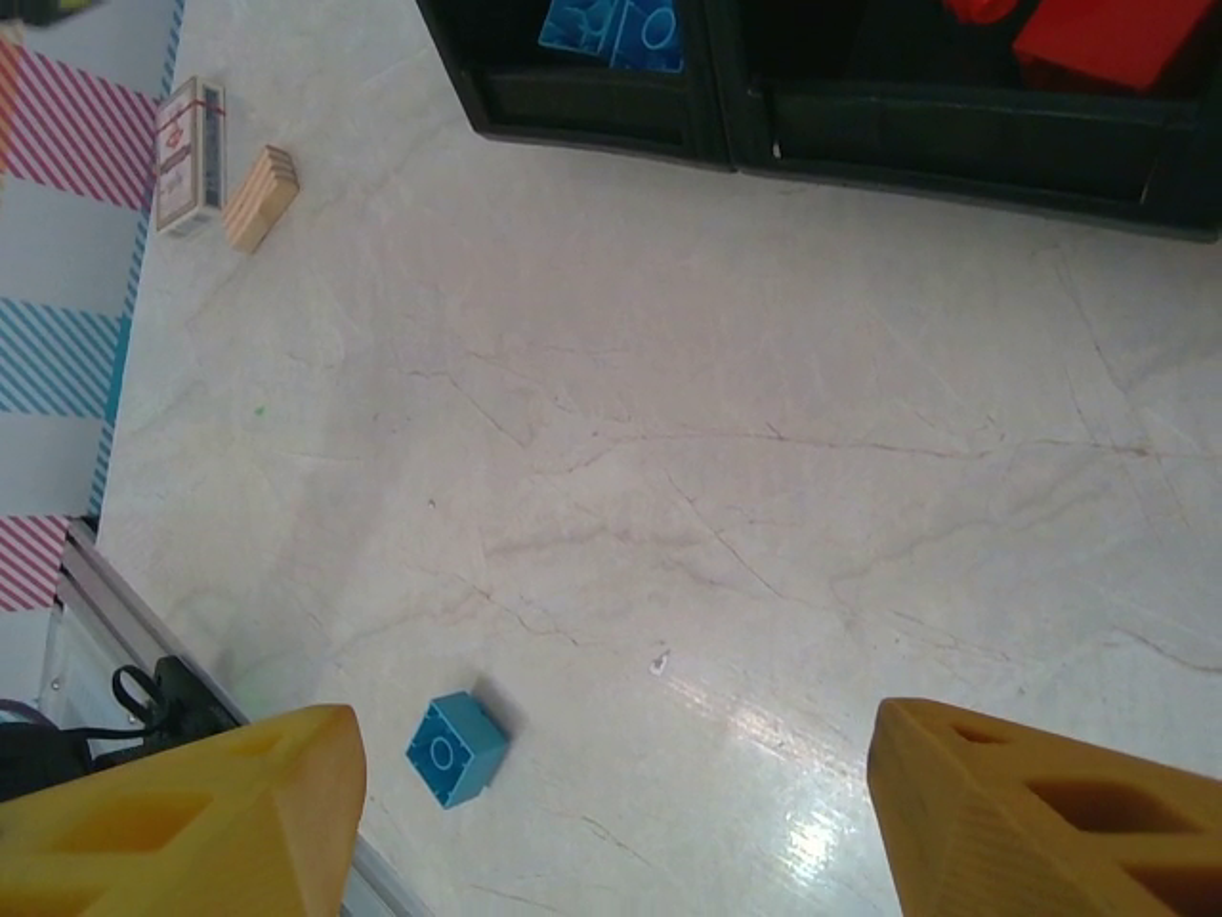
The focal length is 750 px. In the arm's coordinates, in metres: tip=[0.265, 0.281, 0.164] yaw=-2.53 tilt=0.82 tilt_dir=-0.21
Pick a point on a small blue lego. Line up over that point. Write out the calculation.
Small blue lego: at (455, 749)
Where the gripper would land: (925, 623)
Gap right in the image ≈ -0.178 m
Gap up in the image ≈ -0.059 m
Image right, in the arm's axes = (cos(yaw), sin(yaw)) = (cos(-2.53), sin(-2.53)) = (-0.819, -0.574)
Image up, in the arm's axes = (-sin(yaw), cos(yaw)) = (0.574, -0.819)
Move = gap right × image right + gap up × image up = -0.178 × (-0.819, -0.574) + (-0.059) × (0.574, -0.819) = (0.112, 0.150) m
New position = tip + move = (0.265, 0.281) + (0.112, 0.150) = (0.377, 0.431) m
Length of the move = √(0.112² + 0.150²) = 0.187 m
Lined up before the move (within 0.02 m)? 0.187 ≥ 0.02, so no
